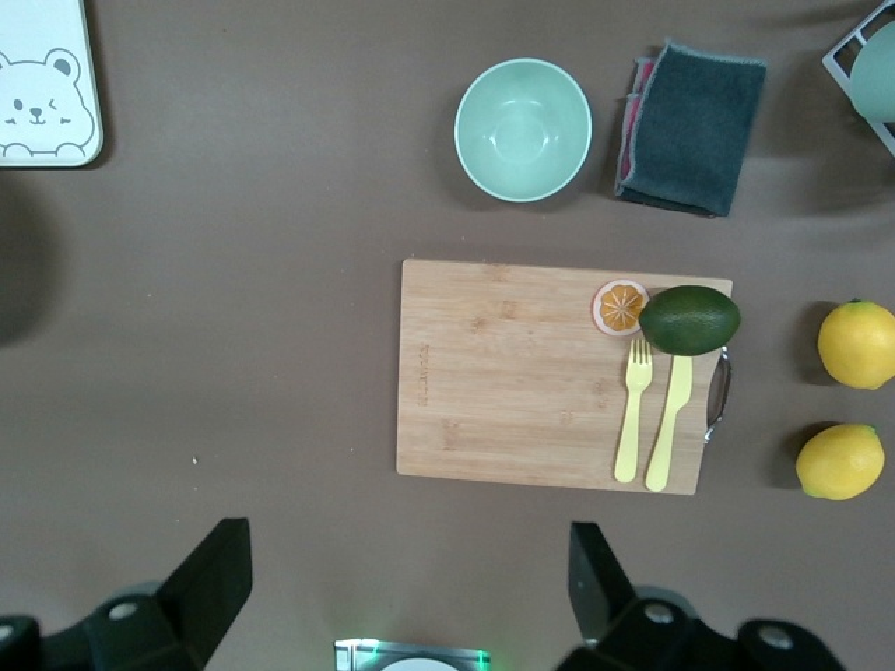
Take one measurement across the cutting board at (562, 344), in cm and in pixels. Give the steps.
Physical size: about 23.8 cm
Edges: (553, 486), (568, 268)
Size in pixels = sqrt((568 - 553)^2 + (486 - 268)^2) = 219 px
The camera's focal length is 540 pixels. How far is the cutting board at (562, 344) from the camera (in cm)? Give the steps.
Depth = focal length * physical size / size in pixels = 540 * 23.8 / 219 = 58.7 cm
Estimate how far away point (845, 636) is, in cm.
63.0
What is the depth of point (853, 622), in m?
0.62
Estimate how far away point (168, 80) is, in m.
0.53
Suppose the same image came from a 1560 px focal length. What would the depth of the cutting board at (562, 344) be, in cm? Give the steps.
Depth = focal length * physical size / size in pixels = 1560 * 23.8 / 219 = 169.5 cm
